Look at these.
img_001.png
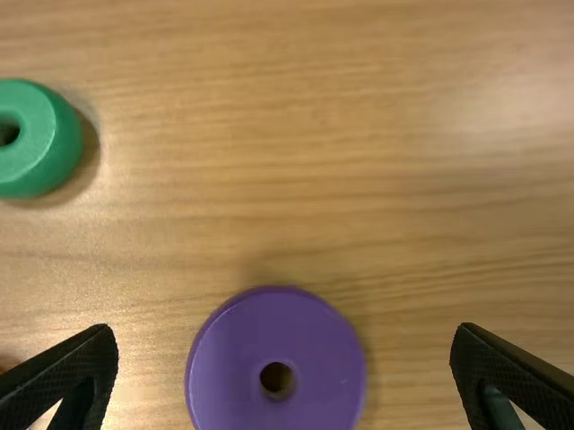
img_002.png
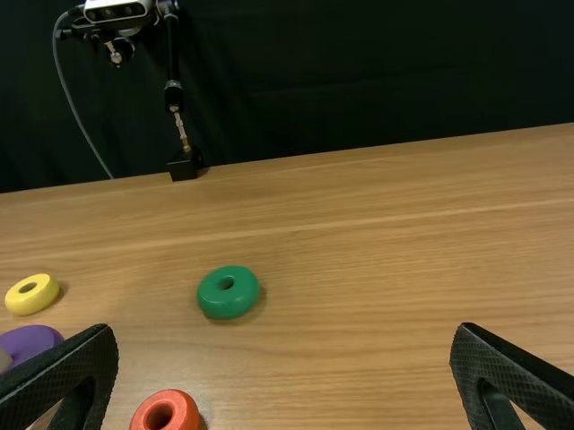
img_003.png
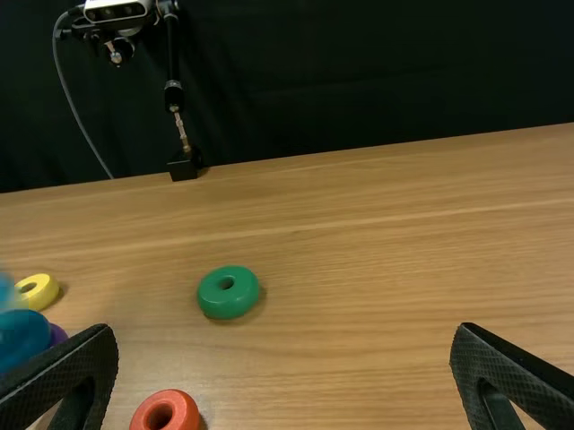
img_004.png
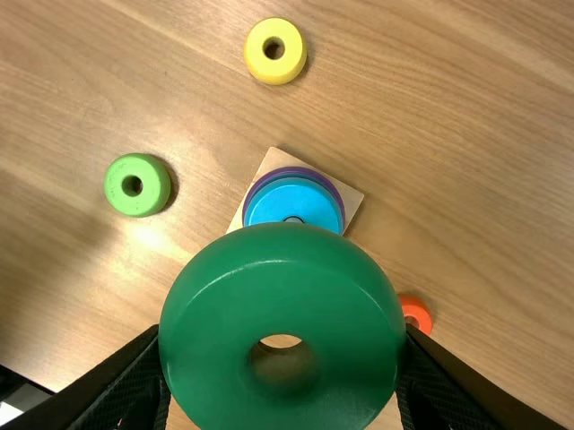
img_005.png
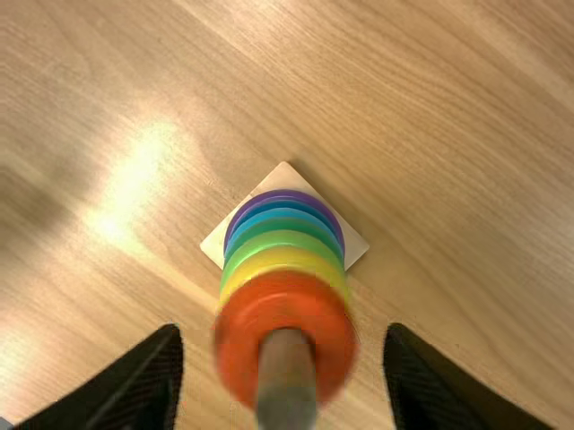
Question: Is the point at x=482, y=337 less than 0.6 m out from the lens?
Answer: yes

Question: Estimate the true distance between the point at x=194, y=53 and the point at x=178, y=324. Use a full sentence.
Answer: Taking depth into account, the point at x=194, y=53 and the point at x=178, y=324 are 0.200 m apart.

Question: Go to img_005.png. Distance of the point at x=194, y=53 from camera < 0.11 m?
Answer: no

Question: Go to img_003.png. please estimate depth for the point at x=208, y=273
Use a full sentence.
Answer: The picture puts the point at x=208, y=273 at a depth of 0.340 m.

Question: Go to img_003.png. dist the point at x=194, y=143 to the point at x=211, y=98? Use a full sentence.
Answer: The 3D distance between the point at x=194, y=143 and the point at x=211, y=98 comes to 0.103 m.

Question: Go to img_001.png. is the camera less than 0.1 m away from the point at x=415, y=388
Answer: no

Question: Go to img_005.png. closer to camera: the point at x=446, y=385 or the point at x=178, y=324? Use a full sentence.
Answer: Looking at the point at x=446, y=385 and the point at x=178, y=324, what sits nearer the lens is the point at x=446, y=385.

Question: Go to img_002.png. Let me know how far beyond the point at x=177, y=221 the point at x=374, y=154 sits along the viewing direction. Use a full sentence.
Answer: The difference in camera distance, the point at x=374, y=154 minus the point at x=177, y=221, is 0.088 m.

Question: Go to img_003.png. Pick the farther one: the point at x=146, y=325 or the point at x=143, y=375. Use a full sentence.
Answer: Of the point at x=146, y=325 and the point at x=143, y=375, the one sitting further away is the point at x=146, y=325.

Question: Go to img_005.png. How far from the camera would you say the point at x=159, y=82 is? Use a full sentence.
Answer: Seen from the camera, the point at x=159, y=82 lies at a depth of 0.244 m.

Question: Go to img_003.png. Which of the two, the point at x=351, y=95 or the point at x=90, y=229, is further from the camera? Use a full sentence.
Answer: In terms of distance to the camera, between the point at x=351, y=95 and the point at x=90, y=229 the larger belongs to the point at x=351, y=95.

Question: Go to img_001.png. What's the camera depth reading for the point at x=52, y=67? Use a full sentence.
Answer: Relative to the camera, the point at x=52, y=67 sits at a depth of 0.186 m.

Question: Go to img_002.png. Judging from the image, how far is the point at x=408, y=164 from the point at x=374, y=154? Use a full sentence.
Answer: The direct distance between the point at x=408, y=164 and the point at x=374, y=154 works out to 0.066 m.

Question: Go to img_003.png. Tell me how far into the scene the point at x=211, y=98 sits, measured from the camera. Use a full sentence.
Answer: Along the camera's viewing axis, the point at x=211, y=98 is 0.680 m out.

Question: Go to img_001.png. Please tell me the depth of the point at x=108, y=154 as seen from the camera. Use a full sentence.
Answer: The point at x=108, y=154 sits 0.179 m from the camera.

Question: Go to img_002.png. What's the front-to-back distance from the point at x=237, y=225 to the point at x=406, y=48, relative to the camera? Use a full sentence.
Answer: The depth offset of the point at x=406, y=48 relative to the point at x=237, y=225 is 0.163 m.

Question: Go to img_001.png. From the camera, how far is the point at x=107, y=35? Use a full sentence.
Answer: Measured from the camera, the point at x=107, y=35 is 0.191 m away.

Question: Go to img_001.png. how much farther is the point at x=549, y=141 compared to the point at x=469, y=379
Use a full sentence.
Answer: Compared with the point at x=469, y=379, the point at x=549, y=141 is farther from the lens by 0.109 m.

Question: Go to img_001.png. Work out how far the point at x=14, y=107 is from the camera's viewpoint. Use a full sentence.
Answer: The point at x=14, y=107 appears at a camera distance of 0.160 m.

